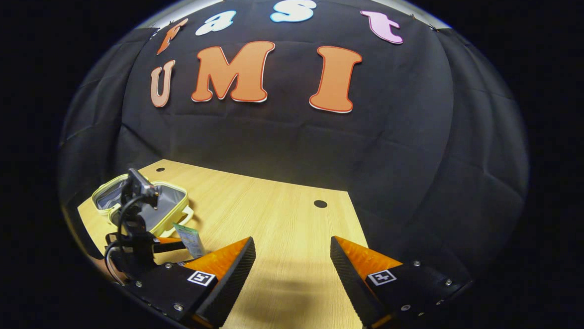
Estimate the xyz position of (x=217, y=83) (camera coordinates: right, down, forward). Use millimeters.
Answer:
(-299, -375, 519)

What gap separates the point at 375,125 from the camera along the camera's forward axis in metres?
0.540

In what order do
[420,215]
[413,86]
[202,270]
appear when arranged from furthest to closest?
[420,215]
[413,86]
[202,270]

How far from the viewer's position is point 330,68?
1.526 ft

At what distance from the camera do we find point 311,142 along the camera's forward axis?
609 millimetres

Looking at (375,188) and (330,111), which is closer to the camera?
(330,111)

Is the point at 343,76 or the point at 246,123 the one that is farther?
the point at 246,123

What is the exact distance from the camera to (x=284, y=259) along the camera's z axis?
1.079 feet

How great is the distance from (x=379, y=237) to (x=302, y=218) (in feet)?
1.851

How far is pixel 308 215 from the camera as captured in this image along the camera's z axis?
0.515 metres

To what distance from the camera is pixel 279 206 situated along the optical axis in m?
0.545

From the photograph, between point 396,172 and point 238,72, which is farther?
point 396,172

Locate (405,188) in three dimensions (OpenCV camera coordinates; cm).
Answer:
(54.4, 12.7, 61.7)

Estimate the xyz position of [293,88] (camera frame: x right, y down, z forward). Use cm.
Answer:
(0.4, -30.9, 51.8)

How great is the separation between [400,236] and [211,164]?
1.075 meters

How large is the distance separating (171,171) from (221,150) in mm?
315

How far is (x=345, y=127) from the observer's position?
56.3 centimetres

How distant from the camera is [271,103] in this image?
55.3 cm

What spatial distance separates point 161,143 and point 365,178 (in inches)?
43.07

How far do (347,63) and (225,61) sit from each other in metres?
0.469

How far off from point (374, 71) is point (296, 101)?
333mm

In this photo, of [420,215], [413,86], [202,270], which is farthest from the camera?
[420,215]

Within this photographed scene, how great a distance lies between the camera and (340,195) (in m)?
0.667
